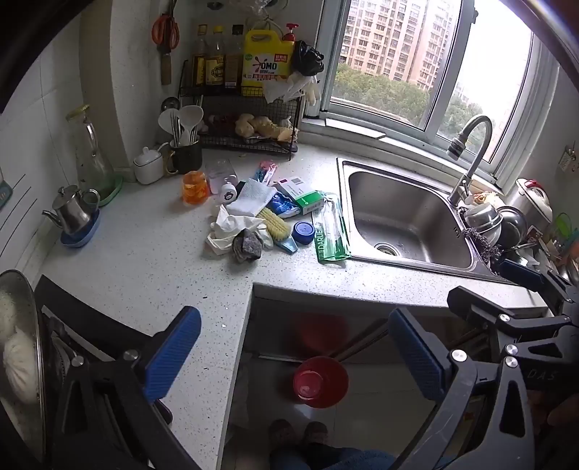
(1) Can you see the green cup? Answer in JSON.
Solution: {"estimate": false}
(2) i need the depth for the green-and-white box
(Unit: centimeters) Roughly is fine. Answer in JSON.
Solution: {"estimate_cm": 47}
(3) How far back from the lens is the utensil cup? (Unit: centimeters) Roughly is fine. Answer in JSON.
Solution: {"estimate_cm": 48}
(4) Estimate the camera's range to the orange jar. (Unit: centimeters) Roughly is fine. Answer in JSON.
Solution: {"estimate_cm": 42}
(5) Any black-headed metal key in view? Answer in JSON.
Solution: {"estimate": false}
